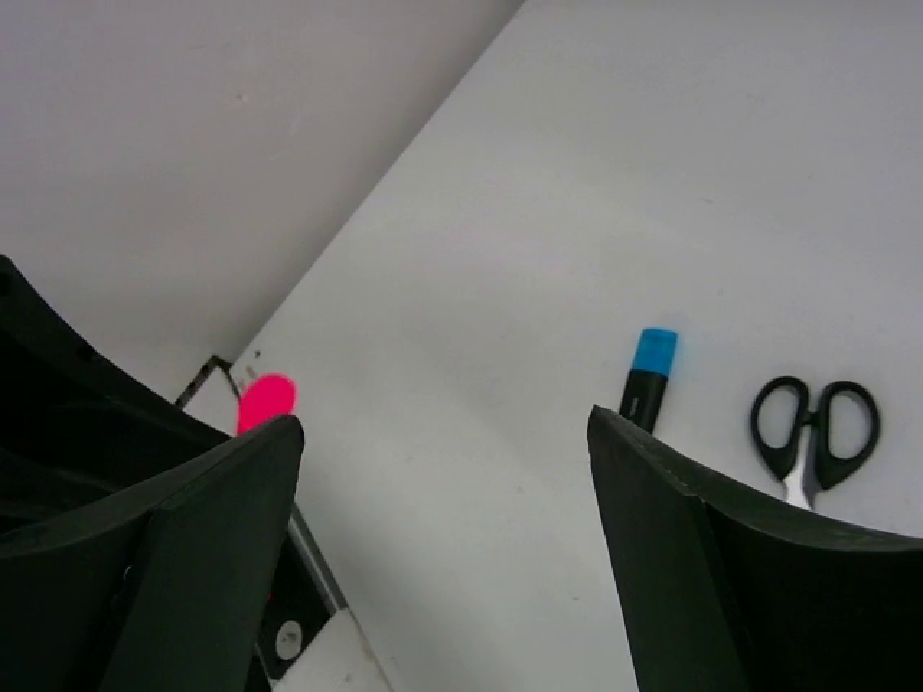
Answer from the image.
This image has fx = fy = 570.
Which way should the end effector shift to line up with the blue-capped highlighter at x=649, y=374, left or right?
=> Right.
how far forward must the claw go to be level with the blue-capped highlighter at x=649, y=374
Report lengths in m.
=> 0.149 metres.
